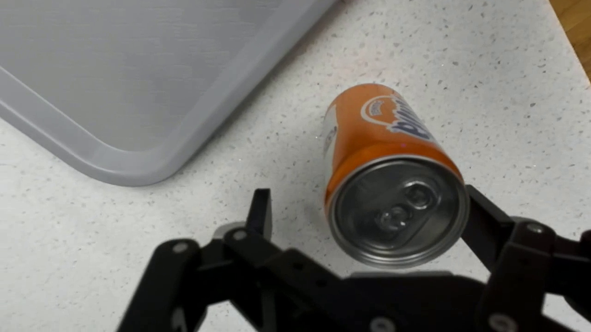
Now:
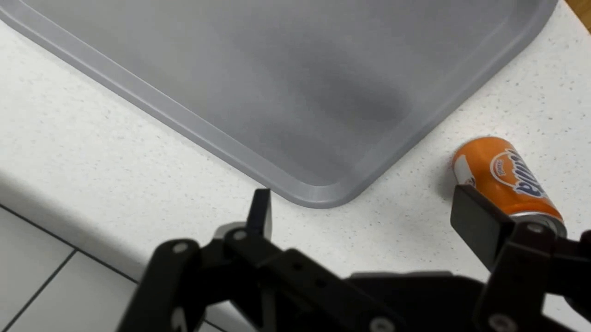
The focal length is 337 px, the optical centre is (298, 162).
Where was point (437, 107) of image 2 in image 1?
[293, 14]
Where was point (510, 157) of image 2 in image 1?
[395, 101]
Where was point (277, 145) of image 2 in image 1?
[58, 72]
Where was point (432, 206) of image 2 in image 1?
[300, 197]
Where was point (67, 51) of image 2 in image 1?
out of view
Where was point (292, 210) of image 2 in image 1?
[96, 193]
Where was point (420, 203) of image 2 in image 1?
[283, 190]
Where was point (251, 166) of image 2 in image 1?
[9, 103]
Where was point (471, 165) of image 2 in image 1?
[339, 112]
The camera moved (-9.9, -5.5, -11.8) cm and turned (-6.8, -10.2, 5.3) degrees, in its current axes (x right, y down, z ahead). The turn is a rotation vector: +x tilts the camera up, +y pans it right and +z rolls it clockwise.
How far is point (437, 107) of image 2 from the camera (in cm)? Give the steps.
Match in image 1: (293, 14)
Lens distortion: small
Corrected for the turn = (293, 14) rotated by (6.8, 10.2, -5.3) degrees = (338, -40)
Parallax in y = -40 - 107 = -147 px
Pixels from centre = -40 - 162 = -202 px
Depth = (focal length · move down - pixels from centre · move ahead) / parallax = (337 · (-5.5) - (-202) · (-11.8)) / (-147) = (-1853.5 - 2383.6) / (-147) = -4237.1 / (-147) = 28.8 cm
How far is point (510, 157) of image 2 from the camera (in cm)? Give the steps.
Match in image 1: (395, 101)
Lens distortion: small
Corrected for the turn = (395, 101) rotated by (6.8, 10.2, -5.3) degrees = (460, 40)
Parallax in y = 40 - 157 = -117 px
Pixels from centre = 40 - 162 = -122 px
Depth = (focal length · move down - pixels from centre · move ahead) / parallax = (337 · (-5.5) - (-122) · (-11.8)) / (-117) = (-1853.5 - 1439.6) / (-117) = -3293.1 / (-117) = 28.1 cm
